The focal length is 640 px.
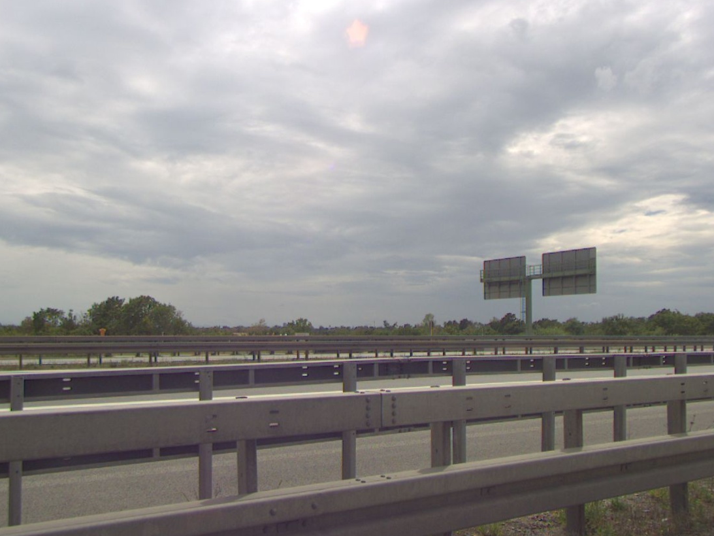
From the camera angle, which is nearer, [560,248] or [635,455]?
[635,455]

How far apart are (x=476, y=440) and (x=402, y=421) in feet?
16.6

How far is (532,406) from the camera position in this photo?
4.25 metres

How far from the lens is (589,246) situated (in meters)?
65.3

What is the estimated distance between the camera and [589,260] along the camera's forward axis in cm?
6506

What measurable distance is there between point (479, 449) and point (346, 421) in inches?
194

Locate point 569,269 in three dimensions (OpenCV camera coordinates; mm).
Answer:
(20491, 274, 65776)

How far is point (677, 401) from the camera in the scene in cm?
562

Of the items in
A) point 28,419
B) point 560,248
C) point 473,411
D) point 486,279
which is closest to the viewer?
point 473,411

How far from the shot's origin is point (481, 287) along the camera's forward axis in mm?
75713

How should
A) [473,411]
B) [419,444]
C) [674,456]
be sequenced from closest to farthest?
[473,411]
[674,456]
[419,444]

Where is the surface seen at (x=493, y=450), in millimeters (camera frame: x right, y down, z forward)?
(1584, 2066, 7653)

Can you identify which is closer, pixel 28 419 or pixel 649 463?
pixel 649 463

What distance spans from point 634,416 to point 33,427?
9247mm

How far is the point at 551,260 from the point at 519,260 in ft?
10.3

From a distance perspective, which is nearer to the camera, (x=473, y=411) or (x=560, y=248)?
(x=473, y=411)

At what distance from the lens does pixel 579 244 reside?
6617cm

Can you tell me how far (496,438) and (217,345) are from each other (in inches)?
570

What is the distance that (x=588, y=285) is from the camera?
6504 cm

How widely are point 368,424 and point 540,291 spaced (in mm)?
68512

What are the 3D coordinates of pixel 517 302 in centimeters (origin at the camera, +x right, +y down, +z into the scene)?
(1648, 352, 6934)

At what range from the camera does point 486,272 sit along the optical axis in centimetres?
7419

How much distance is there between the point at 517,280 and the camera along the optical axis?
236 feet
